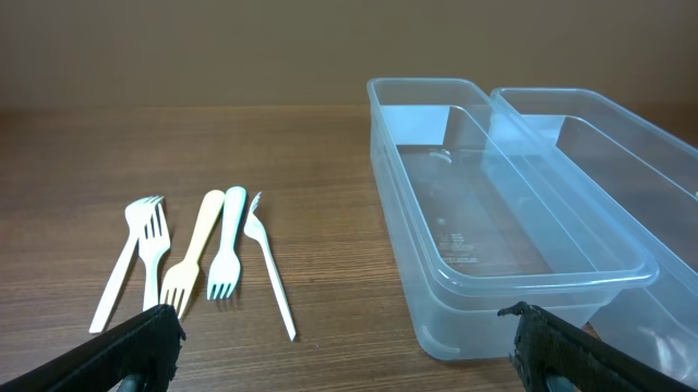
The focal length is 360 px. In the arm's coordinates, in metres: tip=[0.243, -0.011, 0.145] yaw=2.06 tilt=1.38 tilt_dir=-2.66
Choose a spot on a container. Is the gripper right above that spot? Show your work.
Container: at (503, 244)
Spot straight below the gripper: below the image
Gap right in the image ≈ 0.157 m
Gap up in the image ≈ 0.194 m
Image right, in the arm's axes = (cos(yaw), sin(yaw)) = (cos(2.06), sin(2.06)) = (-0.470, 0.883)
Image up, in the arm's axes = (-sin(yaw), cos(yaw)) = (-0.883, -0.470)
Move = gap right × image right + gap up × image up = 0.157 × (-0.470, 0.883) + 0.194 × (-0.883, -0.470) = (-0.245, 0.047) m
New position = tip + move = (0.243, -0.011) + (-0.245, 0.047) = (-0.002, 0.036) m
Length of the move = √((-0.245)² + 0.047²) = 0.249 m
Lined up (within 0.02 m)? 0.249 ≥ 0.02, so no
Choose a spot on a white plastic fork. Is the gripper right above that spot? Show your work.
White plastic fork: at (224, 272)
Spot straight below the gripper: below the image
Gap right in the image ≈ -0.101 m
Gap up in the image ≈ 0.145 m
Image right, in the arm's axes = (cos(yaw), sin(yaw)) = (cos(2.06), sin(2.06)) = (-0.470, 0.883)
Image up, in the arm's axes = (-sin(yaw), cos(yaw)) = (-0.883, -0.470)
Move = gap right × image right + gap up × image up = -0.101 × (-0.470, 0.883) + 0.145 × (-0.883, -0.470) = (-0.081, -0.157) m
New position = tip + move = (0.243, -0.011) + (-0.081, -0.157) = (0.162, -0.168) m
Length of the move = √((-0.081)² + (-0.157)²) = 0.177 m
Lined up (within 0.02 m)? 0.177 ≥ 0.02, so no
